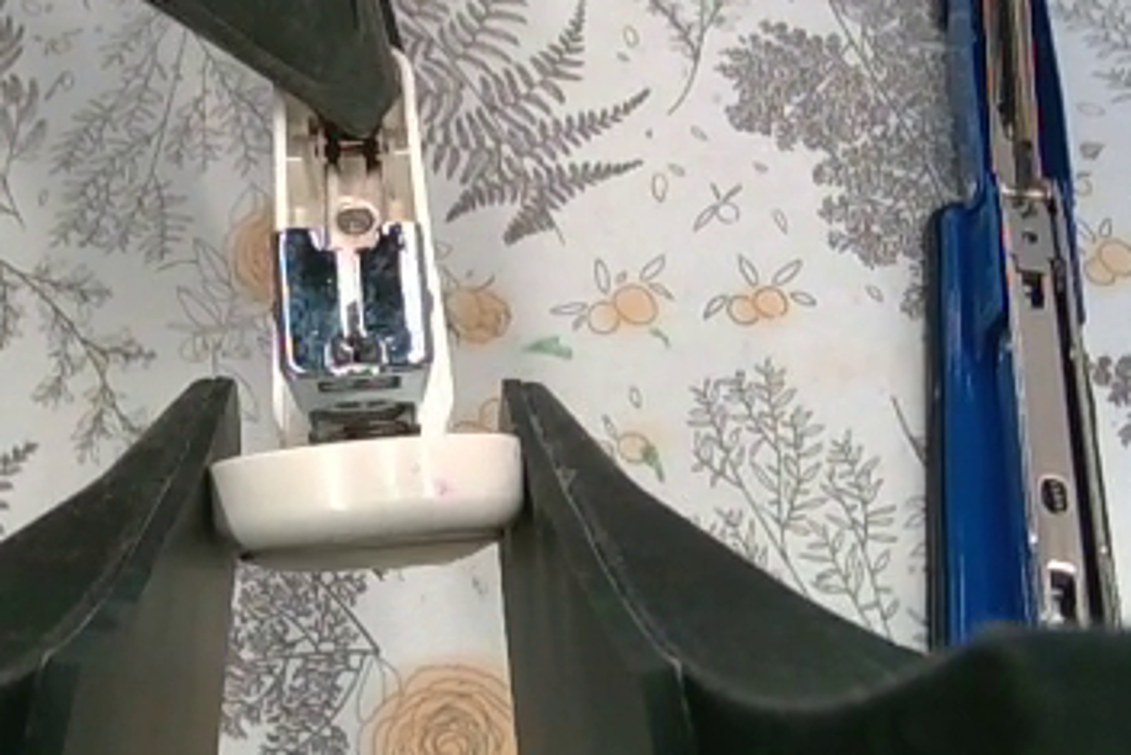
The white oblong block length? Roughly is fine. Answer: 1 in.
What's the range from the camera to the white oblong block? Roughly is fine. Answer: 4 in.
